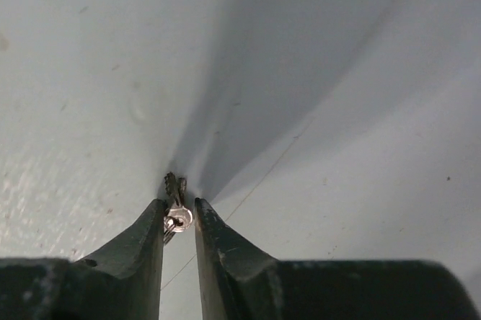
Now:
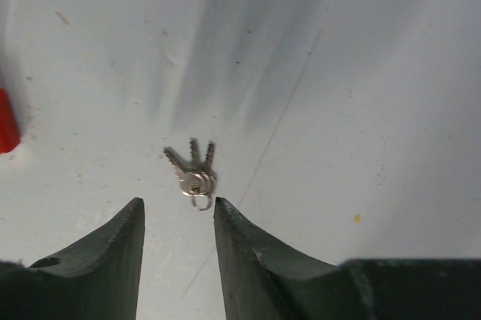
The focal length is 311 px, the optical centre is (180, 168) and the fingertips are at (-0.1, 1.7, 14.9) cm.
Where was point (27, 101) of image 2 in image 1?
out of view
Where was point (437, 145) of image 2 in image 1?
[388, 236]
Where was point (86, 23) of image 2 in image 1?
[32, 53]
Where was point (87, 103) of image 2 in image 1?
[25, 143]
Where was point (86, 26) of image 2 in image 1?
[32, 56]
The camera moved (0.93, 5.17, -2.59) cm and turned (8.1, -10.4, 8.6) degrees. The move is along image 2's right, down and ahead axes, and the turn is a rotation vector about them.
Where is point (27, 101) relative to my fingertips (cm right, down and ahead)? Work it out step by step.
In image 1: out of view, so can't triangulate
Depth by eye ≈ 16.5 cm
Right of the camera = (x - centre x) · depth / focal length = (27 - 180) · 16.5 / 311 = -8.1 cm
Down from the camera = (y - centre y) · depth / focal length = (101 - 168) · 16.5 / 311 = -3.6 cm
From the fingertips = (right, down, depth) - fingertips = (-8.1, -3.6, 16.5) - (-0.1, 1.7, 14.9) = (-8.0, -5.3, 1.6) cm
Between the fingers? no
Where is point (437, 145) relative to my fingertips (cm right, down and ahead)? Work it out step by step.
In image 1: (388, 236)
Lens distortion: small
With the camera's turn undone = (388, 236) rotated by (-8.1, 10.4, -8.6) degrees = (507, 255)
Shift in y = 255 - 145 = 110 px
Pixels from centre = 255 - 168 = 87 px
Depth = (focal length · move down - pixels from centre · move ahead) / shift = (311 · 5.17 - 87 · (-2.59)) / 110 = (1607.87 - (-225.33)) / 110 = 1833.2 / 110 = 16.7 cm
Right of the camera ≈ 14.0 cm
Down from the camera ≈ -1.2 cm
From the fingertips = (right, down, depth) - fingertips = (14.0, -1.2, 16.7) - (-0.1, 1.7, 14.9) = (14.1, -2.9, 1.8) cm
Between the fingers? no
